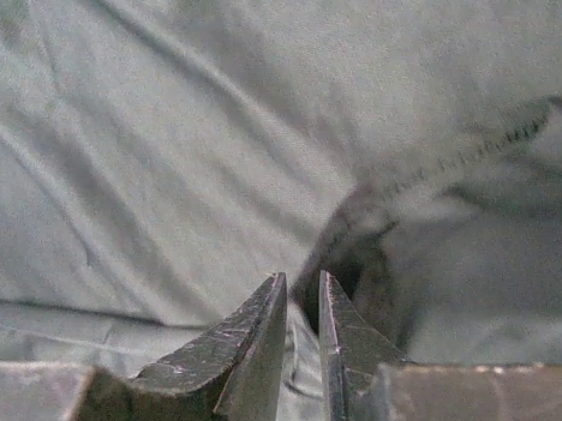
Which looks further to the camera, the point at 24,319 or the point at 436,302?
the point at 24,319

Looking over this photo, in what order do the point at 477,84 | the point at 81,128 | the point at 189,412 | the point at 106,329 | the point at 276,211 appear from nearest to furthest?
the point at 189,412 < the point at 477,84 < the point at 276,211 < the point at 81,128 < the point at 106,329

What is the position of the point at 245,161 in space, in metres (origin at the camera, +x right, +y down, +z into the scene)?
(-0.015, -0.022, 0.211)

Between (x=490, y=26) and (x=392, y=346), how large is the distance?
0.12 metres

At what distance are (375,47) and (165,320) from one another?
0.590 feet

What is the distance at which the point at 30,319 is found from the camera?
0.32 metres

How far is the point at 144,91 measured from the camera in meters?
0.22

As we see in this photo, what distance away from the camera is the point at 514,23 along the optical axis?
15.0 centimetres

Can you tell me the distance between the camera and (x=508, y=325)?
0.18 m

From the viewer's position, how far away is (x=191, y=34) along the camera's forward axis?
0.20m

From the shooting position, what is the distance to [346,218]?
19.7 centimetres

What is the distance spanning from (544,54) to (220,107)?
12.7 cm

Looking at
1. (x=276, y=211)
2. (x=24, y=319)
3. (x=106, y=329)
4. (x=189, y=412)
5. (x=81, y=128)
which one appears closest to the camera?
(x=189, y=412)

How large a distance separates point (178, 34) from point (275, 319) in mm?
143

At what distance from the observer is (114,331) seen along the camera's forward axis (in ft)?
0.93

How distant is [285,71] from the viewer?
0.19 m

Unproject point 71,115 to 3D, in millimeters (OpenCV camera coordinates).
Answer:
(-106, -48, 249)

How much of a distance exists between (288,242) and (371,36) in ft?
0.31

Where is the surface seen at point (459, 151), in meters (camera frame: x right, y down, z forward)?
(0.065, -0.022, 0.169)

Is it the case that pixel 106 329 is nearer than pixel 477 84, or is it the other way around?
pixel 477 84

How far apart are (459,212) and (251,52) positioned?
0.343 feet

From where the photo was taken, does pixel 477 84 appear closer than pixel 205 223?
Yes

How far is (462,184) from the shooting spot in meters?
0.17
